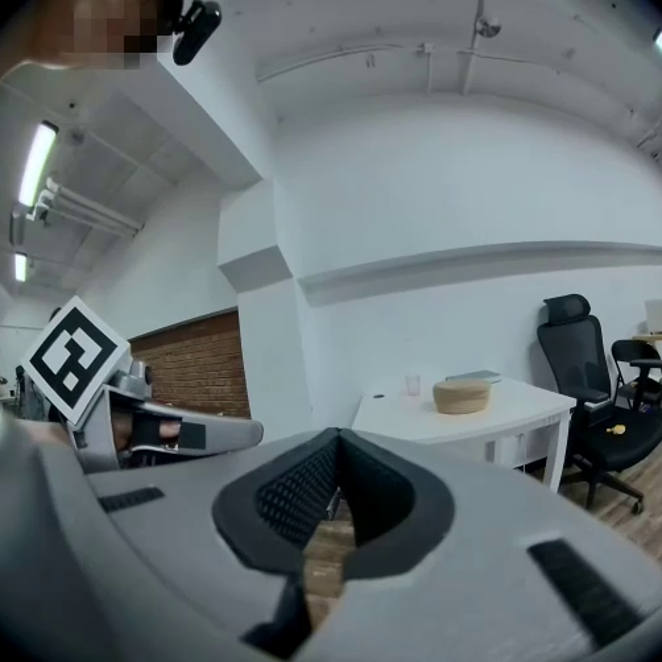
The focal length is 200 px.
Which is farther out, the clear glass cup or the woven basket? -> The clear glass cup.
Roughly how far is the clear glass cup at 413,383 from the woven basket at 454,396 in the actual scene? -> Approx. 32.7 centimetres.
